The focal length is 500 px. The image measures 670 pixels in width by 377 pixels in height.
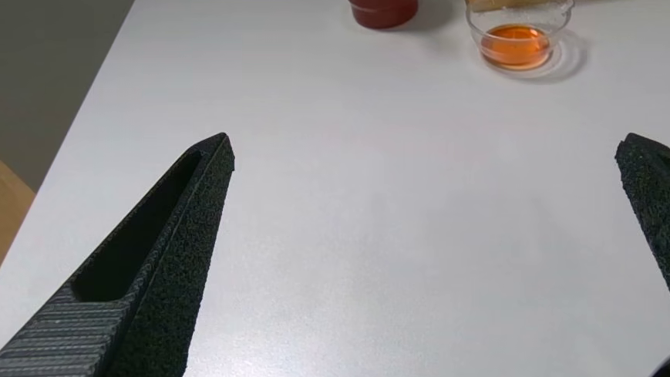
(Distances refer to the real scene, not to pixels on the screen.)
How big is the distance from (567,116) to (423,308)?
197mm

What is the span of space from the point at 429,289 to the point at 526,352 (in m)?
0.07

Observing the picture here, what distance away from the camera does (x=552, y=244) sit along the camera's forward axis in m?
0.31

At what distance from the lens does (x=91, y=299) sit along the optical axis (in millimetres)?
83

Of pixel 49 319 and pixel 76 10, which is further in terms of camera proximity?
pixel 76 10

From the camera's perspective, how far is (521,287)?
11.54 inches

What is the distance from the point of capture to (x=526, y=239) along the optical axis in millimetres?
313

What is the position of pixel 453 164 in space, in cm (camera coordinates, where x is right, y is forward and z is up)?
(8.9, 36.5, 1.8)

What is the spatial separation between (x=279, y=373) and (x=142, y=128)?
27.4 cm

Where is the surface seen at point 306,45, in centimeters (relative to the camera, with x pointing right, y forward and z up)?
(-2.7, 49.7, 14.4)

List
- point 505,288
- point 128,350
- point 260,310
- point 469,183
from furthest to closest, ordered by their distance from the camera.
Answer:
point 469,183
point 260,310
point 505,288
point 128,350

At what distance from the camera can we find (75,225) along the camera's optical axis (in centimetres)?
40.1

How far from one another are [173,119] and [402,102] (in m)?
0.21

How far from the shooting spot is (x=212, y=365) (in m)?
0.30

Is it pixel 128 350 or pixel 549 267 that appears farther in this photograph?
pixel 549 267

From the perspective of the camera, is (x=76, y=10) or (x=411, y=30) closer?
(x=411, y=30)

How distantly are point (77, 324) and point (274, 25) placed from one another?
0.49 m

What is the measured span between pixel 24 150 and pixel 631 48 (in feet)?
3.34

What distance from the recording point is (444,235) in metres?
0.33

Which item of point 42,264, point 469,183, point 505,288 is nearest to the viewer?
point 505,288

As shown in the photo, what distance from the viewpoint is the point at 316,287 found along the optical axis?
323 mm

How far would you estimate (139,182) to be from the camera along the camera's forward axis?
41.8 cm

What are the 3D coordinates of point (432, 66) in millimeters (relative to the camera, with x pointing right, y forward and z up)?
(90, 441, 111)
